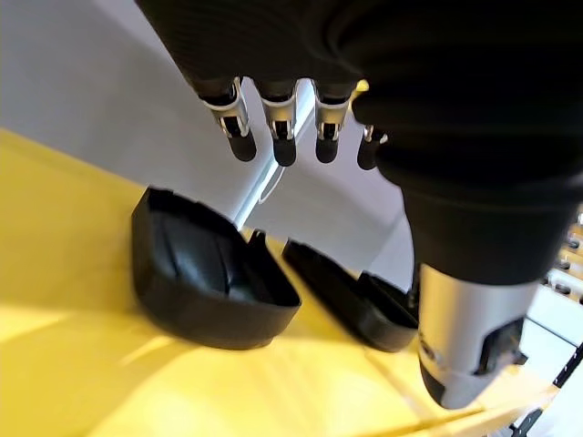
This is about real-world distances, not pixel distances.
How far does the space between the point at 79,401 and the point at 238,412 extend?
0.086 meters

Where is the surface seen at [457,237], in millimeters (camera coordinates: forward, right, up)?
(61, 34, 0)

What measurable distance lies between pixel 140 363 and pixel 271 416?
0.090 m

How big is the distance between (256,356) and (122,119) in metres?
0.748

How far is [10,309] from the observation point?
0.511 ft

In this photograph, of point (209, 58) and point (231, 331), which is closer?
point (209, 58)

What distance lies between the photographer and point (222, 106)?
13.6 cm

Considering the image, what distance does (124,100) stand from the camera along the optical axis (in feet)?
2.327

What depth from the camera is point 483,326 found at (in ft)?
0.219

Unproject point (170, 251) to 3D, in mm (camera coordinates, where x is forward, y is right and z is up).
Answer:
(303, -135, -18)

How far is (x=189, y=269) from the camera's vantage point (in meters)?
0.296

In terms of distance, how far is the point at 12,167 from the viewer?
309 millimetres

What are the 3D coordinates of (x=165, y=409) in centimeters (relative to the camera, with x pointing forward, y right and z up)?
(15.3, -7.1, -9.4)

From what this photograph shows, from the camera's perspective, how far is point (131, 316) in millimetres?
204

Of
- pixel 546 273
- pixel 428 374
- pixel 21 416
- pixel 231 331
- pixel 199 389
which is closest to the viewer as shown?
pixel 546 273

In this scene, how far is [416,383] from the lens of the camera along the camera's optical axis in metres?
0.362

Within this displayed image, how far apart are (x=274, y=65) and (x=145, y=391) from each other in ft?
0.563

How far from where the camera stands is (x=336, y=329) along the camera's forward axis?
1.261 ft

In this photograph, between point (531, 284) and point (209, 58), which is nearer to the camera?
point (531, 284)

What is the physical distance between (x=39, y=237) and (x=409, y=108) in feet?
0.936

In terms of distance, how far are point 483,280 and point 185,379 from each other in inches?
7.08

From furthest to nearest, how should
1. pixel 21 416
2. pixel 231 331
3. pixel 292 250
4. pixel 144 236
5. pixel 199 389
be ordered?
1. pixel 292 250
2. pixel 144 236
3. pixel 231 331
4. pixel 199 389
5. pixel 21 416

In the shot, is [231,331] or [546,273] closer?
[546,273]
